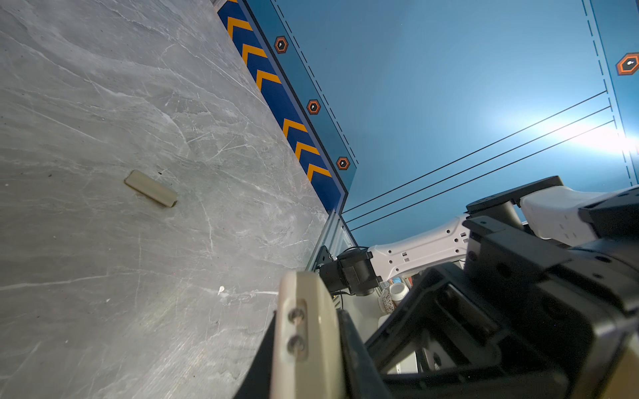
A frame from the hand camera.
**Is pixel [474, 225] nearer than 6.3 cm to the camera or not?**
no

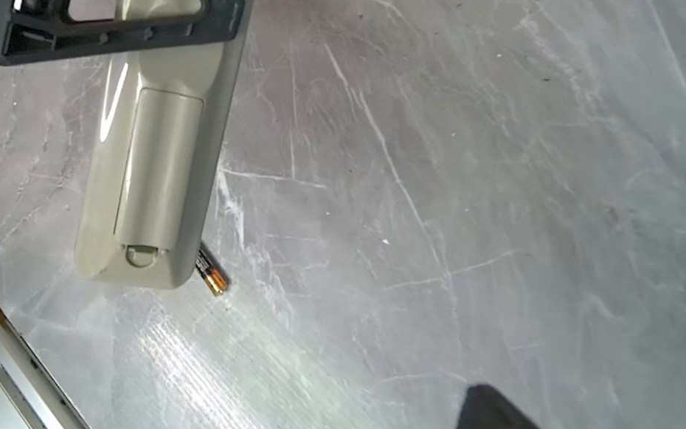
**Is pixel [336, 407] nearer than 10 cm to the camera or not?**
no

